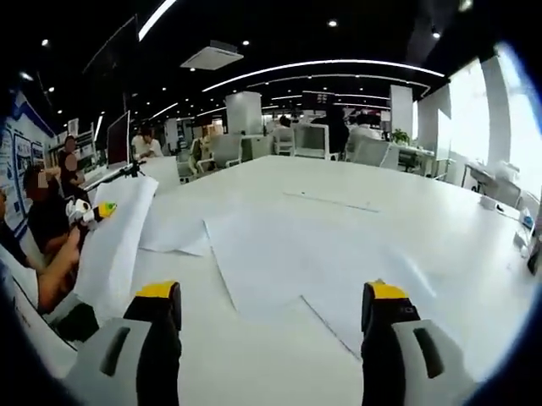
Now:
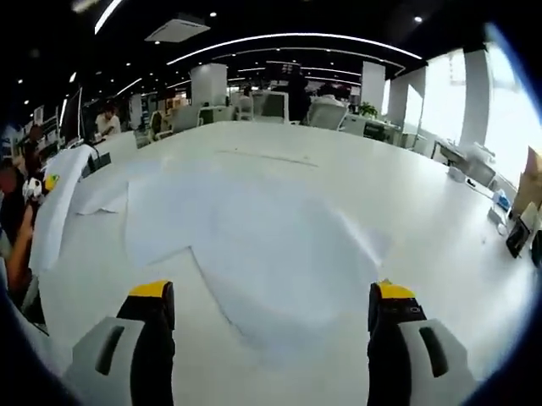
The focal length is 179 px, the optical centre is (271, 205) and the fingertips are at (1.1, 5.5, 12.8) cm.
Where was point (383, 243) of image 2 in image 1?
[437, 279]
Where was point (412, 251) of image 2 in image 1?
[458, 285]
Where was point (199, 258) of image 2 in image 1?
[313, 305]
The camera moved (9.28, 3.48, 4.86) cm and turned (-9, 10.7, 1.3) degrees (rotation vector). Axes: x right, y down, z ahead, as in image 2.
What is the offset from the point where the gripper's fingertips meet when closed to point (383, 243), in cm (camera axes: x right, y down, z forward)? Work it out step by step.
In image 1: (437, 279)
Lens distortion: too large to triangulate
Depth ~ 19.1 cm
Right of the camera ~ 14.2 cm
Down from the camera ~ 4.8 cm
Offset = (right, down, depth) - fingertips = (14.2, 4.8, 19.1) - (1.1, 5.5, 12.8) = (13.1, -0.7, 6.3) cm
Would the fingertips close on that exact spot? no
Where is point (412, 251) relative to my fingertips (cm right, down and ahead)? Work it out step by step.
In image 1: (458, 285)
Lens distortion: too large to triangulate
Depth ~ 17.3 cm
Right of the camera ~ 18.5 cm
Down from the camera ~ 6.0 cm
Offset = (right, down, depth) - fingertips = (18.5, 6.0, 17.3) - (1.1, 5.5, 12.8) = (17.4, 0.5, 4.5) cm
Would the fingertips close on that exact spot? no
